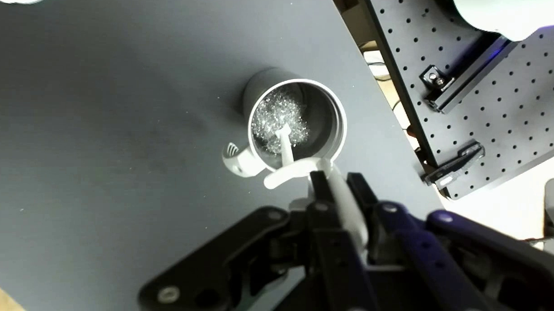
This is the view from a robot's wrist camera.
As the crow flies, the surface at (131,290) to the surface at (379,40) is 23 inches.
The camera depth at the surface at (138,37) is 18 inches.
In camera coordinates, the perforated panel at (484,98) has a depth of 21 inches.
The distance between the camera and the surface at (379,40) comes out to 20 inches.
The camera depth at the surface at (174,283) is 3 inches.
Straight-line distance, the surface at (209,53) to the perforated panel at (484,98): 17 inches.
